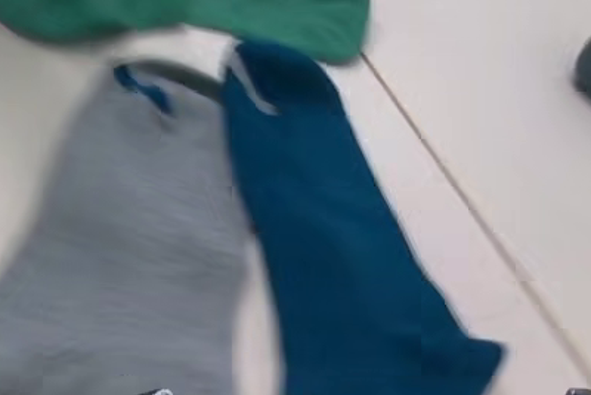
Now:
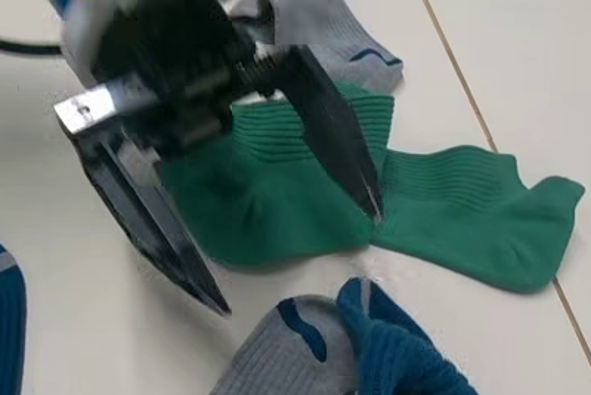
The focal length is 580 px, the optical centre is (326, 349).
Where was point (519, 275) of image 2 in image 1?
[331, 46]
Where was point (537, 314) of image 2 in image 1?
[353, 82]
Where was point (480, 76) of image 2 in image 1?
out of view
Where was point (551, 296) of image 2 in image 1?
[363, 69]
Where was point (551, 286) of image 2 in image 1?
[361, 61]
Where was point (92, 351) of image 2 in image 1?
out of view
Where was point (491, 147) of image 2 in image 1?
out of view
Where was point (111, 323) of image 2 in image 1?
out of view
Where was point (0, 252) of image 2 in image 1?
out of view
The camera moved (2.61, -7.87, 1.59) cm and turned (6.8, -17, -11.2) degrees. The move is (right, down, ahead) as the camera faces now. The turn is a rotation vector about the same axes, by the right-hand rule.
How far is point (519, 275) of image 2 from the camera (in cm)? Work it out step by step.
In image 1: (331, 46)
Lens distortion: small
Corrected for the turn = (331, 46) rotated by (-6.8, 17, 11.2) degrees = (557, 137)
Disparity in y = 137 - 275 = -138 px
Pixels from centre = 137 - 349 = -212 px
Depth = (focal length * move down - pixels from centre * move ahead) / disparity = (580 * (-7.87) - (-212) * 1.59) / (-138) = (-4564.6 - (-337.08)) / (-138) = -4227.52 / (-138) = 30.6 cm
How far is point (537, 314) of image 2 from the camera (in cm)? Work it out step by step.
In image 1: (353, 82)
Lens distortion: small
Corrected for the turn = (353, 82) rotated by (-6.8, 17, 11.2) degrees = (574, 173)
Disparity in y = 173 - 314 = -141 px
Pixels from centre = 173 - 349 = -176 px
Depth = (focal length * move down - pixels from centre * move ahead) / disparity = (580 * (-7.87) - (-176) * 1.59) / (-141) = (-4564.6 - (-279.84)) / (-141) = -4284.76 / (-141) = 30.4 cm
